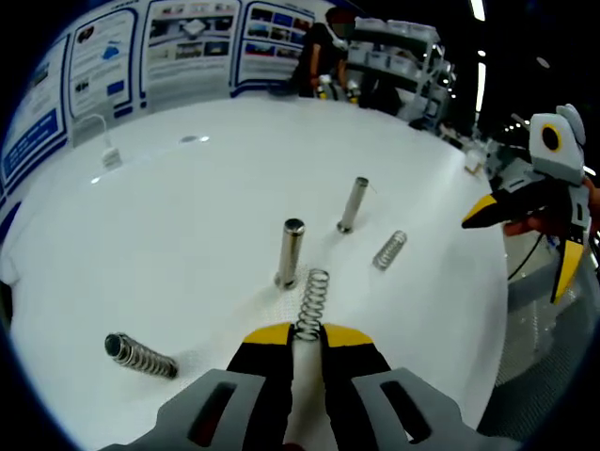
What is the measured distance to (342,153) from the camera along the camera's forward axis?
1.187 feet

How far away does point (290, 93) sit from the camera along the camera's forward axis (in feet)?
2.725

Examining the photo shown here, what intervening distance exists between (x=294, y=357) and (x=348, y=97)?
1704mm

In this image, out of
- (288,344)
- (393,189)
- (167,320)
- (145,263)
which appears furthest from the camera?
(393,189)

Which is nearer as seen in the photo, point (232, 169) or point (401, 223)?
point (401, 223)

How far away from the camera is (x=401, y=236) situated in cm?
18.4

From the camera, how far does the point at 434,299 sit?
145 mm

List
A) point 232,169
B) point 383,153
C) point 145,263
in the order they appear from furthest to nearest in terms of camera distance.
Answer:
point 383,153
point 232,169
point 145,263

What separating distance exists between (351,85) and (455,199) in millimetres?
1433

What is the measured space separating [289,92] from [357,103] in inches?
31.70

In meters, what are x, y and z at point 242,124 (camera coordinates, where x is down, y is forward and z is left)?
(-0.250, 0.437, 0.144)

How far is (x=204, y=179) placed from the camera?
0.765 feet

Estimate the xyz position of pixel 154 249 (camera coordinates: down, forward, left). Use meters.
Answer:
(0.021, 0.144, 0.130)

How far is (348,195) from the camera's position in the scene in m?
0.249

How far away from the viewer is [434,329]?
0.123 metres

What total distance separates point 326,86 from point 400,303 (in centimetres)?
148.7

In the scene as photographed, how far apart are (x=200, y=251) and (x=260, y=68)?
240.3 centimetres

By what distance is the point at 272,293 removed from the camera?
0.137 meters

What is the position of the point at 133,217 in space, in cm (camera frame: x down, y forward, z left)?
(-1.0, 16.6, 18.7)

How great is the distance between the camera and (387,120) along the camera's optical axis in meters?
1.013

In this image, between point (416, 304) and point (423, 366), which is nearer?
point (423, 366)

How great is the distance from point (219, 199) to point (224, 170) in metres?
0.067

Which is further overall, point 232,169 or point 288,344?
point 232,169
